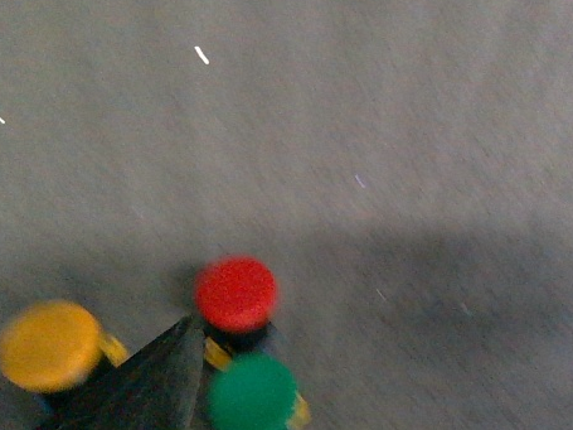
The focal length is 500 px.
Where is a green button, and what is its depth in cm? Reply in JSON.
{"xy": [253, 400], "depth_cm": 21.9}
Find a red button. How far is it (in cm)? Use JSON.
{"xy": [238, 293], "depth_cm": 24.4}
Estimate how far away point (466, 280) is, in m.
0.365
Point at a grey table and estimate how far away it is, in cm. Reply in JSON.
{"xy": [459, 174], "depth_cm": 44.7}
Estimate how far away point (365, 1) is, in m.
0.633
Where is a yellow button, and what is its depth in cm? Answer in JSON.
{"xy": [49, 346], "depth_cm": 20.6}
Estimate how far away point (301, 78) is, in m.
0.519
